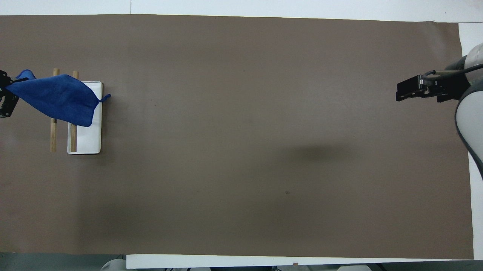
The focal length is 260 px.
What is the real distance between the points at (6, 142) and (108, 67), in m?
0.41
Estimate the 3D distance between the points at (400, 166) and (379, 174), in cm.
7.7
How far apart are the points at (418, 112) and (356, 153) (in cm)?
25.1
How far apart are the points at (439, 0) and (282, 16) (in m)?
0.55
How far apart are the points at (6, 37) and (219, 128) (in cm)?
79.8
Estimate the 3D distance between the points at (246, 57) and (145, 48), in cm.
34.6
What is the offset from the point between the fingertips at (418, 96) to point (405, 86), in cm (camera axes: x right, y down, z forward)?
-6.3, -1.2, -5.2
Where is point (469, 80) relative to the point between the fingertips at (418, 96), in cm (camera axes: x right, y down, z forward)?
-2.9, -0.2, -15.8
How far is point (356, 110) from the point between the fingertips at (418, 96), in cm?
29.1
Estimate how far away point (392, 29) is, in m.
0.89
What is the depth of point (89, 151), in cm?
83.9
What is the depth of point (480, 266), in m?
1.56
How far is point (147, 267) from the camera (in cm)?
81.7
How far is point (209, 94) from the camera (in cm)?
86.5
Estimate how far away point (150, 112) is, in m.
0.85
